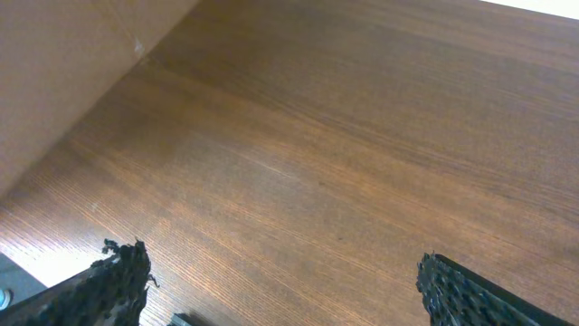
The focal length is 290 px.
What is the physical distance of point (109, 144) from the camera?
48.6 cm

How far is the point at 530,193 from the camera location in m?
0.40

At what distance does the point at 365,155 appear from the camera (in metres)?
0.44

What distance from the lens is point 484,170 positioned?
41.6cm

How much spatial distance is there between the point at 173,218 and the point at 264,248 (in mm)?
139

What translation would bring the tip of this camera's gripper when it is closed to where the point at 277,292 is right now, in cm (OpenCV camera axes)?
(-1.5, 12.5, 26.3)

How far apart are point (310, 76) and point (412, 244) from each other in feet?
1.06

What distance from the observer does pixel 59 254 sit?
401mm

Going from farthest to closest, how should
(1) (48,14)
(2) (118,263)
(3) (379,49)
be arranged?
(3) (379,49) > (1) (48,14) > (2) (118,263)

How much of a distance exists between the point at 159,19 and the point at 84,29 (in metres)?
0.16

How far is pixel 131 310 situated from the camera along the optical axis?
92mm

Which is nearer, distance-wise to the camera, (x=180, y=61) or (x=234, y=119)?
(x=234, y=119)

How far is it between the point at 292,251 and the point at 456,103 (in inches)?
13.95

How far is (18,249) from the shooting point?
41.0cm

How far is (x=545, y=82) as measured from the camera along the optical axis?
0.48 metres

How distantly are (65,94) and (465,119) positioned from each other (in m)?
0.65

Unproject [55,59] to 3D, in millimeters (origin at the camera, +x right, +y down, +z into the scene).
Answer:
(-364, -162, 451)

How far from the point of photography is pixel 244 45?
579 mm

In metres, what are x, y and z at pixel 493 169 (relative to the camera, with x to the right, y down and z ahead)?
(0.290, 0.009, 0.415)

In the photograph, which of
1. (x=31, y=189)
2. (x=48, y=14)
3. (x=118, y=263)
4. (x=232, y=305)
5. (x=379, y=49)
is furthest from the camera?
(x=379, y=49)

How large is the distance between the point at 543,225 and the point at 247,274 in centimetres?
38.4

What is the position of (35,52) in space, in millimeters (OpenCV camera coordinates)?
(-372, -162, 425)

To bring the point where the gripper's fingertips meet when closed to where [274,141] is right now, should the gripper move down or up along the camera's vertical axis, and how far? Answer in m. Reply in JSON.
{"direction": "up", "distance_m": 0.068}

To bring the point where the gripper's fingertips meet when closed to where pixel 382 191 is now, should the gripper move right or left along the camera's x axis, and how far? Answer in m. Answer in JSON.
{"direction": "right", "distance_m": 0.130}

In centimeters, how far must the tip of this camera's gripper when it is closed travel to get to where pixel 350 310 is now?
29.3

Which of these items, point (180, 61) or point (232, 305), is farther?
point (180, 61)

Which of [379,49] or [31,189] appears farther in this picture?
[379,49]
